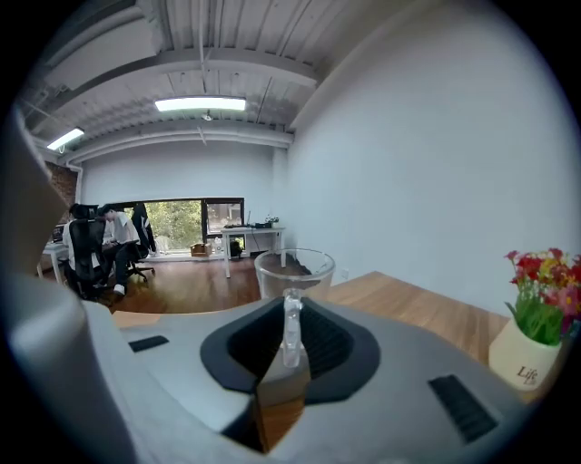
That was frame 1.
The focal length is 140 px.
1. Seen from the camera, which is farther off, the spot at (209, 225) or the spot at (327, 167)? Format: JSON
{"answer": "spot at (209, 225)"}
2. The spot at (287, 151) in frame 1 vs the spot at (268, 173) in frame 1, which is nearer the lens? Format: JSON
{"answer": "spot at (287, 151) in frame 1"}
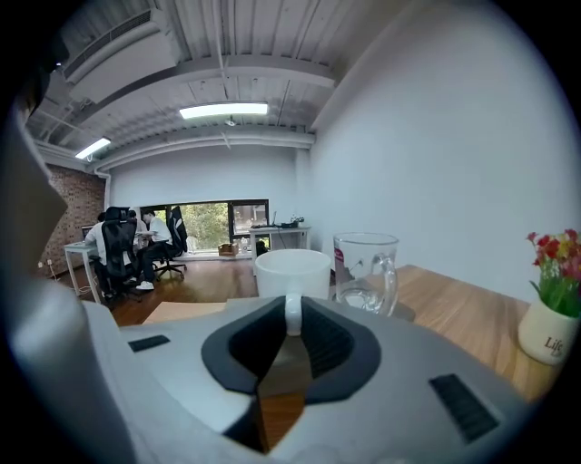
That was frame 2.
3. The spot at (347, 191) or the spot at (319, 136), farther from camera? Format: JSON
{"answer": "spot at (319, 136)"}
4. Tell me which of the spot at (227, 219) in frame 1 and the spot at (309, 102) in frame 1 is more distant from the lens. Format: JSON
{"answer": "spot at (227, 219) in frame 1"}
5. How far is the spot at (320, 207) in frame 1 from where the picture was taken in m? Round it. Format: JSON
{"answer_m": 1.7}
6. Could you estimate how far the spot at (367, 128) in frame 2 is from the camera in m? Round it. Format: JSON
{"answer_m": 1.1}
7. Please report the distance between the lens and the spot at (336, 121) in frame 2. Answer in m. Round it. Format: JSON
{"answer_m": 1.6}
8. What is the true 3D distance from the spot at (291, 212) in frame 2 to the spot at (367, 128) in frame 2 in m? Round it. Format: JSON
{"answer_m": 2.6}
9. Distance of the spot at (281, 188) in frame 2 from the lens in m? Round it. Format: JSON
{"answer_m": 3.4}
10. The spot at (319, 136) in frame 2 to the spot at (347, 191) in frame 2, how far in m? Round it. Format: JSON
{"answer_m": 1.4}
